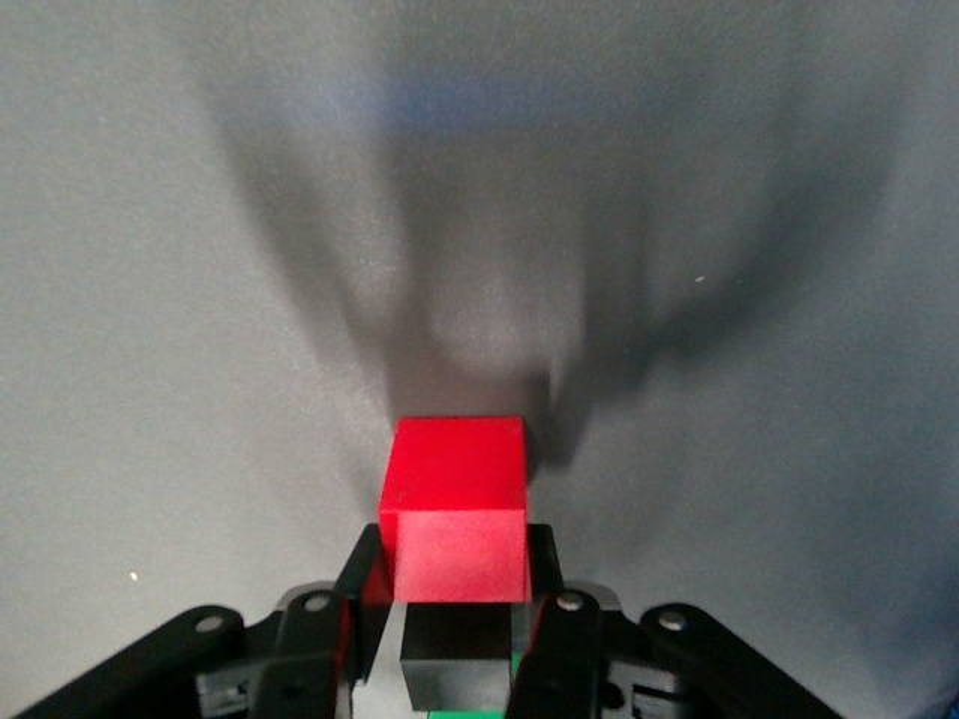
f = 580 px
the red cube at (453,511) width, estimated - 3.6 cm
estimated 3D distance, the black cube at (462,659) to the red cube at (453,511) - 4.3 cm
the red cube at (453,511) range from camera - 14.0 cm
